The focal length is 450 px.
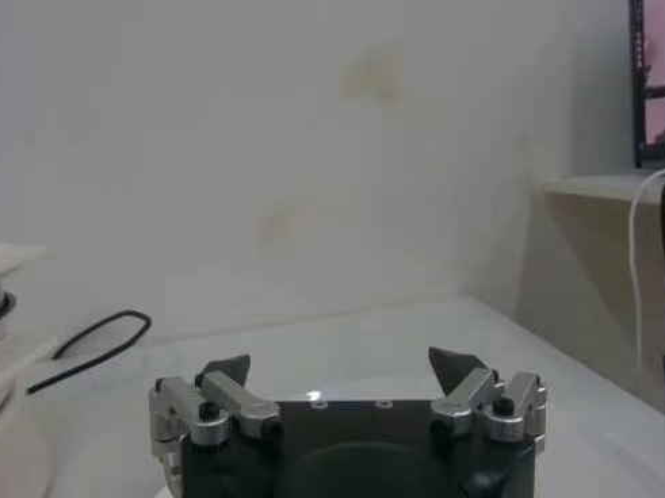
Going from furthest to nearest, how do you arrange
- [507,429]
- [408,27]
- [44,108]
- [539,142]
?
[539,142]
[408,27]
[44,108]
[507,429]

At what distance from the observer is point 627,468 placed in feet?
0.977

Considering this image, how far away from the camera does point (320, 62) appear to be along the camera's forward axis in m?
0.583

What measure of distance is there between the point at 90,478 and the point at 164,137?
392 millimetres

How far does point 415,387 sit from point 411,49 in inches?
17.22

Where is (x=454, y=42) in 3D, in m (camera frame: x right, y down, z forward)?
(0.165, -0.281, 0.614)

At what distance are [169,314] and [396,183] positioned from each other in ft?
1.192

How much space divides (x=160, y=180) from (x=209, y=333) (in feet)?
0.715

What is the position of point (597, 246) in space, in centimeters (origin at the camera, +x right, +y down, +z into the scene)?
(42.2, -0.3, 71.7)

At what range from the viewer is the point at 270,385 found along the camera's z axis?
463 mm

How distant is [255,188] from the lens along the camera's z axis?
1.957 ft

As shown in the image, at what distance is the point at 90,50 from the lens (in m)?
0.528

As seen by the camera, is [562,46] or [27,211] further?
[562,46]

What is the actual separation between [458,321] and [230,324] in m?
0.310

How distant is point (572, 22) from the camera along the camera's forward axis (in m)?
0.643

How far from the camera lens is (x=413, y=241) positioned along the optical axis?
656 millimetres

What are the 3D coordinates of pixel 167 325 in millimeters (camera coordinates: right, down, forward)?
(-228, 106, 607)

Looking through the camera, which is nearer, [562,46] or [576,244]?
[562,46]

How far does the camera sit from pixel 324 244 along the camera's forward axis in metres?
0.629

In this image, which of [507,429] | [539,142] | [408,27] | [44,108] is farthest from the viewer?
[539,142]

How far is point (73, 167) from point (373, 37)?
1.374 feet

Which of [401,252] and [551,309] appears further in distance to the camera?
[551,309]

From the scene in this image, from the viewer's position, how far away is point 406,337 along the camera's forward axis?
55.2 centimetres
